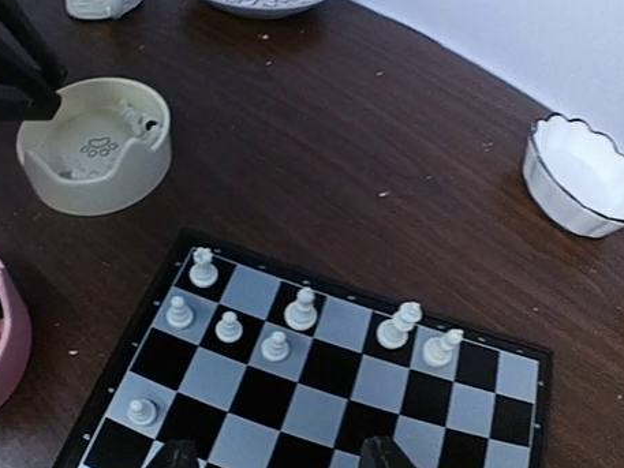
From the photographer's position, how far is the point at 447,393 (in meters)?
0.275

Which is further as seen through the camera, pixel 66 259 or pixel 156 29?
pixel 156 29

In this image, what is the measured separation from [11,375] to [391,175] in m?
0.332

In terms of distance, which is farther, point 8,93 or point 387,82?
point 387,82

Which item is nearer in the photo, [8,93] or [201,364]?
[8,93]

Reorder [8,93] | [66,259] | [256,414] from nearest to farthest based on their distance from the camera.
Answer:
[8,93] < [256,414] < [66,259]

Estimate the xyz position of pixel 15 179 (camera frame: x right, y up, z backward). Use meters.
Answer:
(-0.247, 0.044, -0.331)

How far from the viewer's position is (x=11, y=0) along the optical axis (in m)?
0.190

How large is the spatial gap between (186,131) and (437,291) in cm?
25.0

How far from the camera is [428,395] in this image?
27.2cm

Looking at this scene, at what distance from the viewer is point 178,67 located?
0.446 m

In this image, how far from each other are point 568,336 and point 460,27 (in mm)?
417

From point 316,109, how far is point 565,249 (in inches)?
10.70

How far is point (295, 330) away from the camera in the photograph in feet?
0.933

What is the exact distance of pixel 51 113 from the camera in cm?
20.9

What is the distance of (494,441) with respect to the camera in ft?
0.849

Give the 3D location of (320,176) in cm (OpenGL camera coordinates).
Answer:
(0.7, 4.8, -38.6)

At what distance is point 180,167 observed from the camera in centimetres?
36.8

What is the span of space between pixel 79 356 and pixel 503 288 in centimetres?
31.4

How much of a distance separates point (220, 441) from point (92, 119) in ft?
0.958

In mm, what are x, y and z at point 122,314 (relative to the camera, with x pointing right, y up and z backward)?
(-125, -54, -286)

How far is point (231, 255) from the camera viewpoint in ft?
1.013

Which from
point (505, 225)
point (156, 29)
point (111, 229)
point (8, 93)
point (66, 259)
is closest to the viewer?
point (8, 93)
